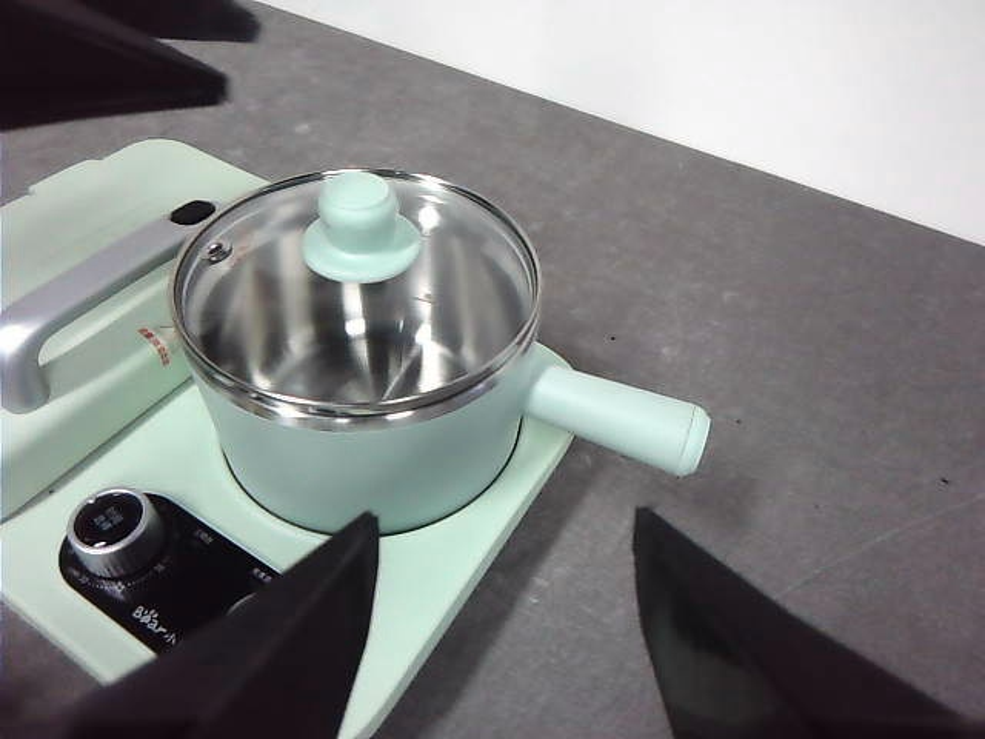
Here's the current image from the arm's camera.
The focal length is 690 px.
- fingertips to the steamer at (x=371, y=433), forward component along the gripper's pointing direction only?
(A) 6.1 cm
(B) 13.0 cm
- B
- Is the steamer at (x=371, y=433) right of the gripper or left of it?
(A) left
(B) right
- A
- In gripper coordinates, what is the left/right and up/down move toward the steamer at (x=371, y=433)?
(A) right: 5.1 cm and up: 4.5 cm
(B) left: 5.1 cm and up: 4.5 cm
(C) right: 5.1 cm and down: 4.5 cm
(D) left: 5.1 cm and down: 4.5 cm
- D
